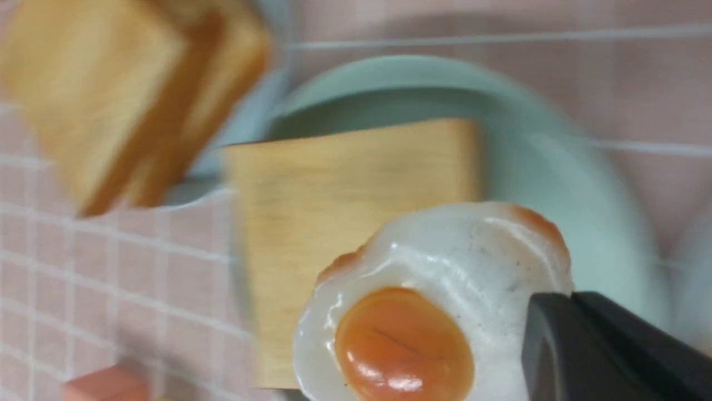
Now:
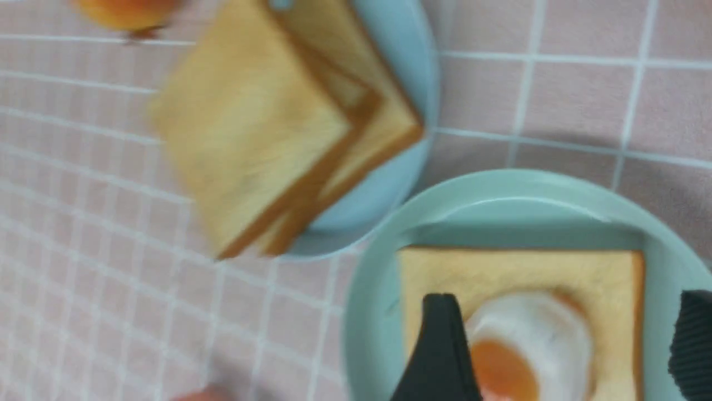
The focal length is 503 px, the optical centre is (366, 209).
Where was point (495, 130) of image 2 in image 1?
[356, 36]
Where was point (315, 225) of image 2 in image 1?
[194, 170]
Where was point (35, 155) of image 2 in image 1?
out of view
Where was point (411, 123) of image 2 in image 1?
[259, 37]
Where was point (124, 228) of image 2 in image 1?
[14, 207]
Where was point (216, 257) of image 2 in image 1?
[84, 216]
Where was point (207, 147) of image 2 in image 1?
[53, 96]
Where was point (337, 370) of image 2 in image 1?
[236, 322]
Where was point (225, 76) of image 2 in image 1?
[59, 12]
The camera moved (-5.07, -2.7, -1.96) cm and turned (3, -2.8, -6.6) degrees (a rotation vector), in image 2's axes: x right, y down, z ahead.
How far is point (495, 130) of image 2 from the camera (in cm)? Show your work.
Same point in image 1: (356, 36)
Lens distortion: small
With the camera's turn undone = (356, 36) rotated by (-3, 2.8, 6.6) degrees = (399, 66)
Shift in x = 399 − 495 = -96 px
Pixels from centre = 399 − 366 = 33 px
Depth = (focal length × move right − pixels from centre × move ahead) ÷ shift = (503 × (-5.07) − 33 × (-1.96)) ÷ (-96) = (-2550.21 − (-64.68)) ÷ (-96) = -2485.53 ÷ (-96) = 25.9 cm
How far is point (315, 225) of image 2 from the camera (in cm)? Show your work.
Same point in image 1: (194, 170)
Lens distortion: small
With the camera's turn undone = (194, 170) rotated by (-3, 2.8, 6.6) degrees = (226, 179)
Shift in x = 226 − 315 = -89 px
Pixels from centre = 226 − 366 = -140 px
Depth = (focal length × move right − pixels from centre × move ahead) ÷ shift = (503 × (-5.07) − (-140) × (-1.96)) ÷ (-89) = (-2550.21 − 274.4) ÷ (-89) = -2824.61 ÷ (-89) = 31.7 cm
